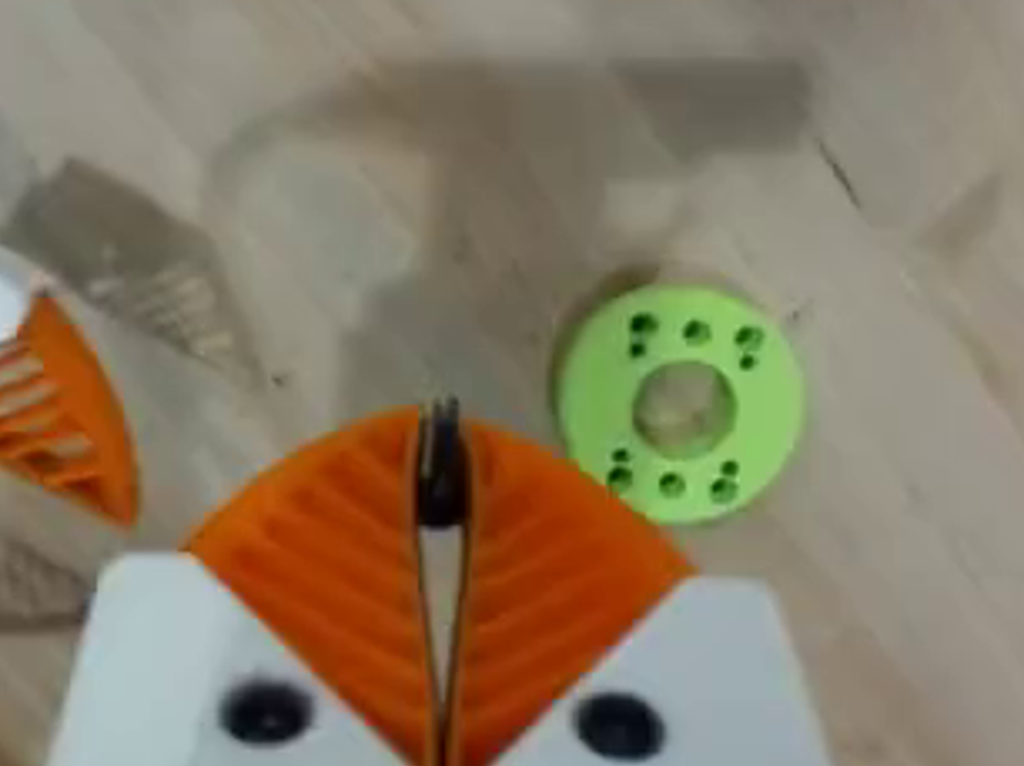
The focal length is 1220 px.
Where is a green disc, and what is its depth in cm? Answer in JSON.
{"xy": [684, 463], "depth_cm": 44.7}
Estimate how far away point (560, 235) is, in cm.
45.0
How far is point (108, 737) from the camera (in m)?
0.110
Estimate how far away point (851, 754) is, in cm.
50.1
